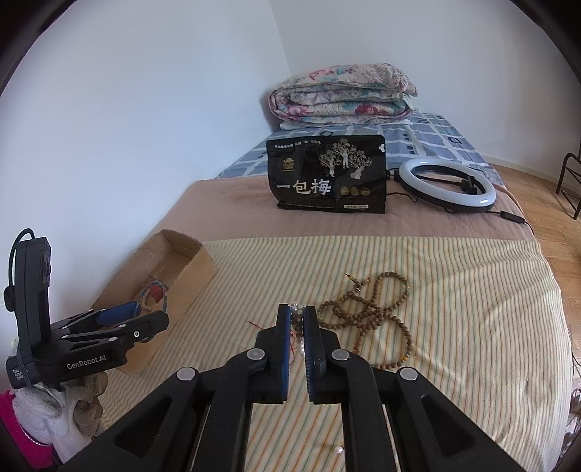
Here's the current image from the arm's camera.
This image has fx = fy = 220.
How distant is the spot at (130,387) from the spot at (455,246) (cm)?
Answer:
My estimate is 58 cm.
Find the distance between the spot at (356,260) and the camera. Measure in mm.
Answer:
Roughly 331 mm.
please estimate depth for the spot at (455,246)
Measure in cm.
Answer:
Looks like 30 cm.
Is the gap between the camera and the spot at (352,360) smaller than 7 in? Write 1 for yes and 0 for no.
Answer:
1
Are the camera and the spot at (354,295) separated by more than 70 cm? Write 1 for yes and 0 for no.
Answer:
0
